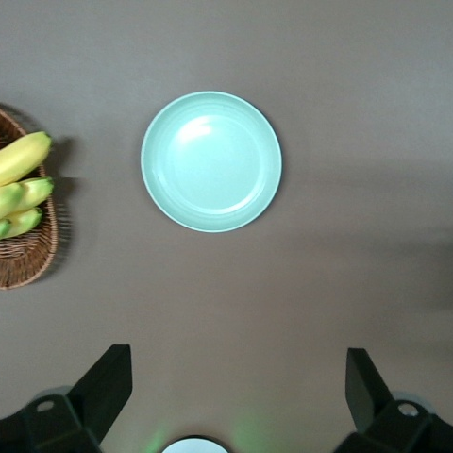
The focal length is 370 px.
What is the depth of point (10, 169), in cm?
46.2
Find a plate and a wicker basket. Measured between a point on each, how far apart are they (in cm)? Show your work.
Plate: pixel (212, 159), depth ≈ 53.4 cm
Wicker basket: pixel (10, 263), depth ≈ 56.5 cm
Difference across the image ≈ 35.5 cm
Depth difference = 56.5 − 53.4 = 3.1 cm
Straight-line distance = √(difference across the image² + depth difference²) = √(35.5² + 3.1²) = 35.6 cm
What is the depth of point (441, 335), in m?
0.62
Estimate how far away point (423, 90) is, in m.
0.52
